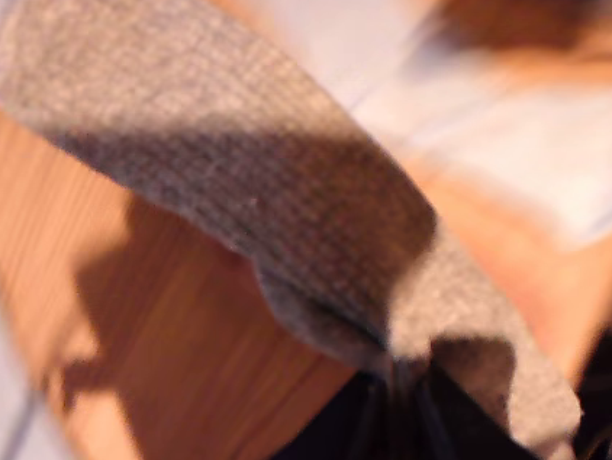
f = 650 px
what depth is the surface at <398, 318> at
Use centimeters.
Approx. 12.4 cm.
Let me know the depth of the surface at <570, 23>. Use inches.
Approx. 12.2 in.
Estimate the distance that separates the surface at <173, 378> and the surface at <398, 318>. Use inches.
Approx. 7.1 in.
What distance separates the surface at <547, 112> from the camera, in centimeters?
Approx. 27.0 cm.
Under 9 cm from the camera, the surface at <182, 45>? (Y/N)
N.
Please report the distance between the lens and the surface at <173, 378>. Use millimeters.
Approx. 283 mm.
